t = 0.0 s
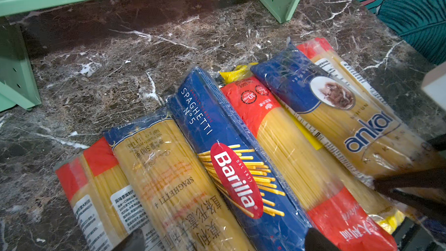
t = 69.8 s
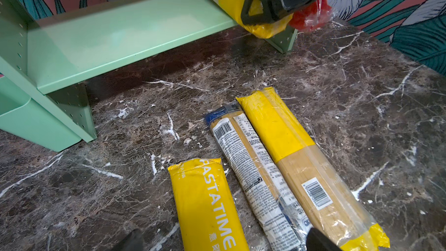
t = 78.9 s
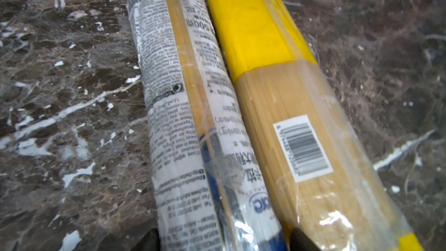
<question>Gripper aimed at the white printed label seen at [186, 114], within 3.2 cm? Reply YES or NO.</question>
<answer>NO</answer>
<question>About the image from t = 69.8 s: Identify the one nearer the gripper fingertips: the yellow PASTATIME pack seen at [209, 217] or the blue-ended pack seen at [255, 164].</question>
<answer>yellow PASTATIME pack</answer>
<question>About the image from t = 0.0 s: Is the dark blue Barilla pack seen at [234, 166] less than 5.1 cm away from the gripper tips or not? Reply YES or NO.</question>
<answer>NO</answer>
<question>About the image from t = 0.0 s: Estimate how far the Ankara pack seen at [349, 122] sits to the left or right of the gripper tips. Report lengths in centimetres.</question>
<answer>15.1 right</answer>
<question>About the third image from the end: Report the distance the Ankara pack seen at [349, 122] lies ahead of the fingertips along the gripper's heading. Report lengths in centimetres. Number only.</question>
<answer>12.0</answer>
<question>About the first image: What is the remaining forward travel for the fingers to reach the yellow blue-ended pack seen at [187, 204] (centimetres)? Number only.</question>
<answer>6.3</answer>
